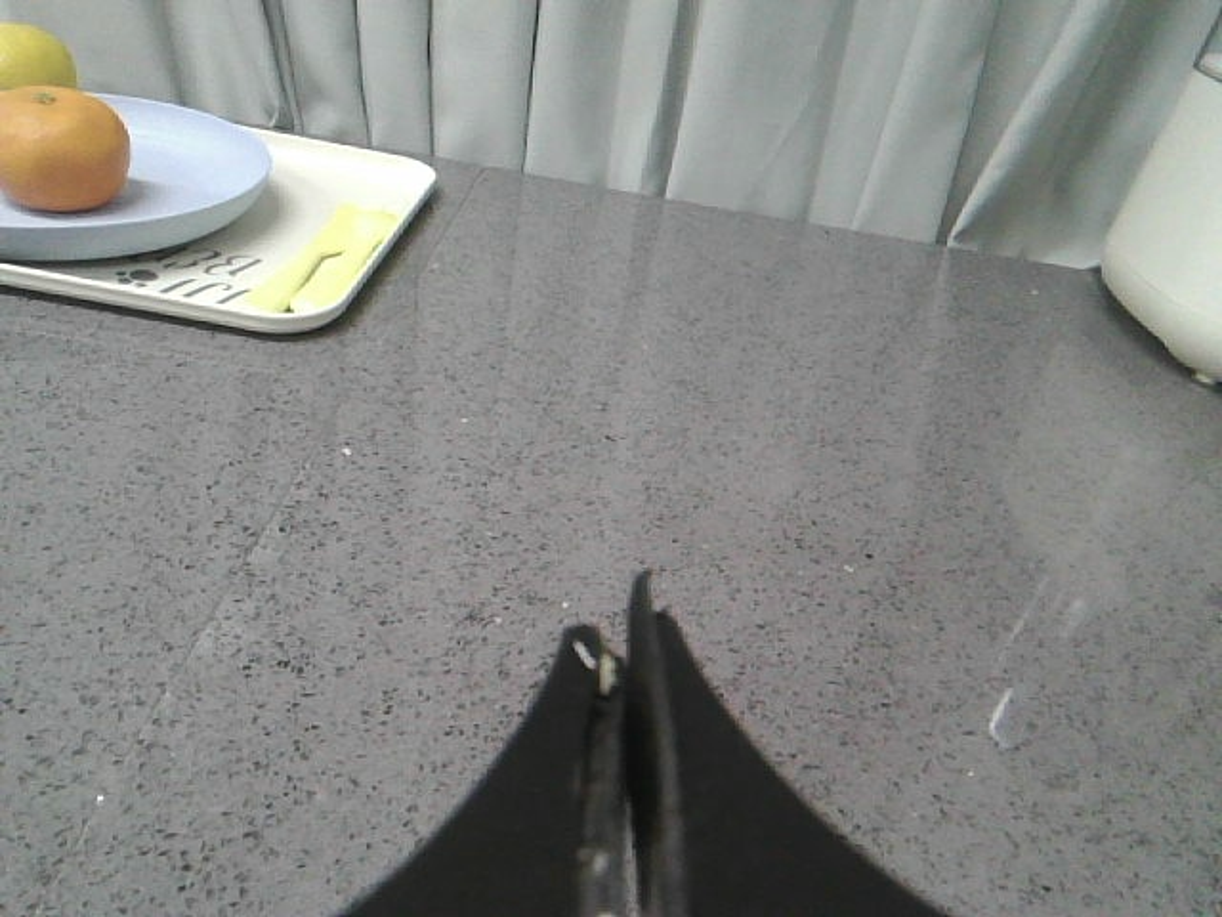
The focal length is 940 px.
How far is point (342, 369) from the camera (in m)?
0.446
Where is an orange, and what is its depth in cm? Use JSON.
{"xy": [65, 144], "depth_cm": 48.7}
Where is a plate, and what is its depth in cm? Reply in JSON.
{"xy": [201, 167], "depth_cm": 62.3}
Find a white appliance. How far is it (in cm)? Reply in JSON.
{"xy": [1165, 237], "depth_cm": 58.7}
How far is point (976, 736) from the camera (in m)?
0.318
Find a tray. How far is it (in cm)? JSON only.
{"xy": [201, 281], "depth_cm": 48.9}
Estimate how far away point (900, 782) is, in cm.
29.7
